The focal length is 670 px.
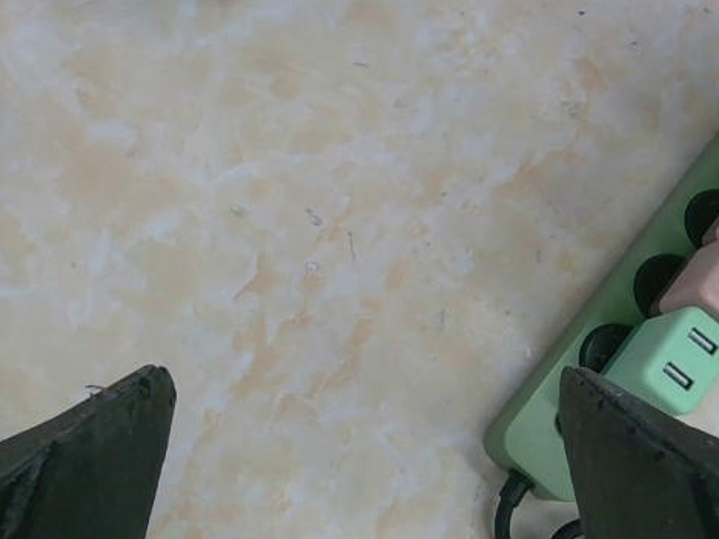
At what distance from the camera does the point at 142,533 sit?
0.423 feet

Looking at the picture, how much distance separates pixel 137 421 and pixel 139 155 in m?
0.241

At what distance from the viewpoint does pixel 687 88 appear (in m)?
0.374

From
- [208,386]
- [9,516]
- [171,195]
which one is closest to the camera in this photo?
[9,516]

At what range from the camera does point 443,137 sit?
354 millimetres

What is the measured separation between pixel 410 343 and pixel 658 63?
0.216 m

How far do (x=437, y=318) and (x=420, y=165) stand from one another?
0.269 ft

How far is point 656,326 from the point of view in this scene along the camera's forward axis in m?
0.267

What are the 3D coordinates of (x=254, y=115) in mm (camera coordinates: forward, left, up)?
(350, 55, 80)

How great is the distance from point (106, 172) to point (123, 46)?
2.83 inches

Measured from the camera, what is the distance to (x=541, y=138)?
0.358 m

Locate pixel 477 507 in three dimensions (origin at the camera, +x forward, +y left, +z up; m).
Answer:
(0.304, -0.055, -0.111)

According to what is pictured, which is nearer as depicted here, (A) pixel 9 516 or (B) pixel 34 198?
(A) pixel 9 516

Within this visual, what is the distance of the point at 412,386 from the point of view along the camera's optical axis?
317mm

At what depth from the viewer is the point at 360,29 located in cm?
36.8

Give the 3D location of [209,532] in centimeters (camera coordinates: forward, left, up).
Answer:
(29.3, 6.7, -11.8)

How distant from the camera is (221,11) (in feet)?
1.199

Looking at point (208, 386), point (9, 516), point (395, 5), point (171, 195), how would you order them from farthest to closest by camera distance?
point (395, 5)
point (171, 195)
point (208, 386)
point (9, 516)

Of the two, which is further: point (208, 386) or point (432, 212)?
point (432, 212)

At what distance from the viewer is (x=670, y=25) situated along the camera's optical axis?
38.4 cm

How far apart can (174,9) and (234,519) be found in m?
0.266

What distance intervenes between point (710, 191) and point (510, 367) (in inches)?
5.13

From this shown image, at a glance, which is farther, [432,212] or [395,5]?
[395,5]
